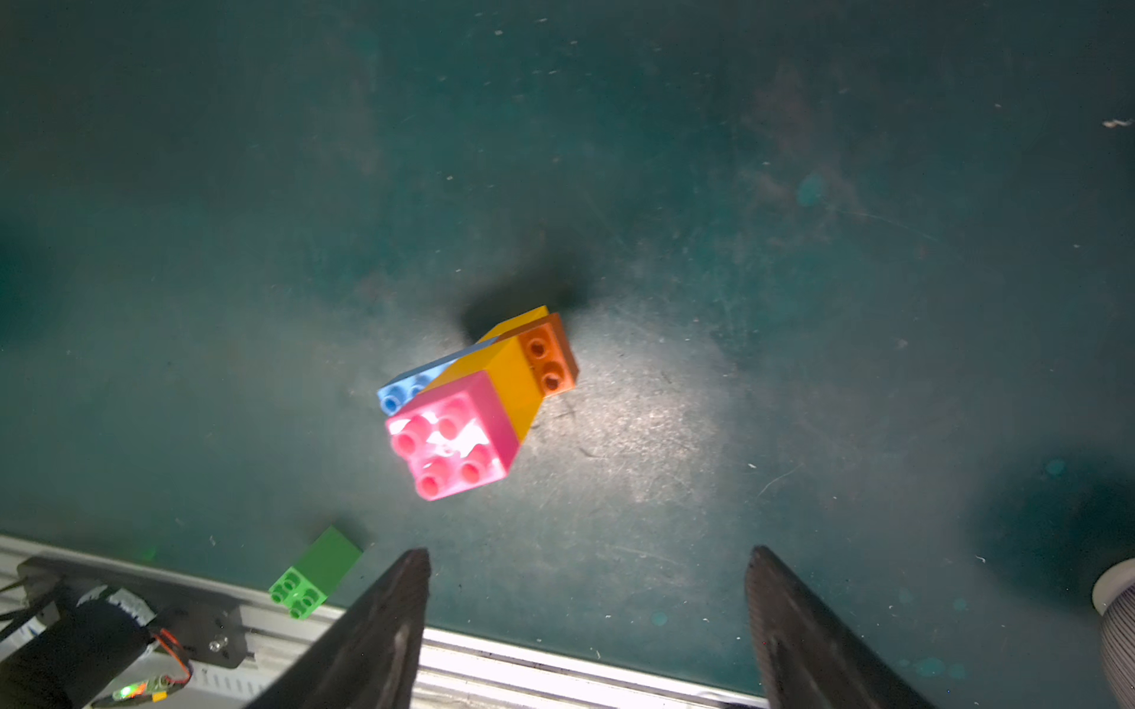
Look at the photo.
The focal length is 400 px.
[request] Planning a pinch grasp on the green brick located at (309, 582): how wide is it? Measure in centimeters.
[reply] 3.1 cm
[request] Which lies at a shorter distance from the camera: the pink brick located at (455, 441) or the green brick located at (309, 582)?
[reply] the pink brick
